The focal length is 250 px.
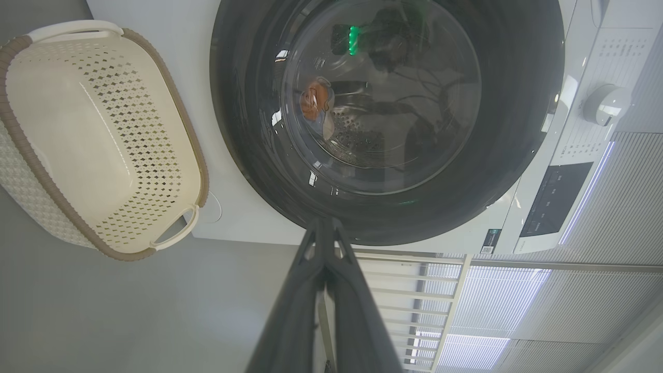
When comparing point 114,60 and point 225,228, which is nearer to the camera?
point 114,60

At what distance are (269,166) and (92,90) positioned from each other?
293 mm

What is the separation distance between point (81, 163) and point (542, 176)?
2.341 feet

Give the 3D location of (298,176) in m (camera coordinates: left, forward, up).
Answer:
(0.056, 0.425, 0.005)

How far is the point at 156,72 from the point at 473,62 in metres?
0.431

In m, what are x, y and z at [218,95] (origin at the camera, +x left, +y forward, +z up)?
(0.155, 0.342, 0.116)

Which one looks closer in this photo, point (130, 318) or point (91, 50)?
point (91, 50)

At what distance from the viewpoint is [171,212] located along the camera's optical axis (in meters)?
0.420

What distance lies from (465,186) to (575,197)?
8.63 inches

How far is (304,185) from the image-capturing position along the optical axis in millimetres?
426

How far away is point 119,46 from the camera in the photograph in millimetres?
306

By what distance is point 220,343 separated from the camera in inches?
27.97

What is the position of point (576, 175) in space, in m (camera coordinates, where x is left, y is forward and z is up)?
(-0.394, 0.390, 0.008)

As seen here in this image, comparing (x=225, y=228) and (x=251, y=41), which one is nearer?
(x=251, y=41)

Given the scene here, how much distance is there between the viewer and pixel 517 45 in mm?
265

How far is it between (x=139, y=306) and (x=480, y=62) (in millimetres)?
676

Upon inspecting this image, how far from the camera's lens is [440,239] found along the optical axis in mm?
470

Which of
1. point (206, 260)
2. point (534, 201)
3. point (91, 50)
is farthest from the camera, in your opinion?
point (206, 260)

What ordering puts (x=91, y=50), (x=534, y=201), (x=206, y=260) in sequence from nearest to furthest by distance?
(x=91, y=50)
(x=534, y=201)
(x=206, y=260)

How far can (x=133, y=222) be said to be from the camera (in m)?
0.395

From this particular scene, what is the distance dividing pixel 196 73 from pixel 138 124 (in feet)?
0.461

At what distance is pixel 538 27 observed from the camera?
0.256 m

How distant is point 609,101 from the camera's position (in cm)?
31.5
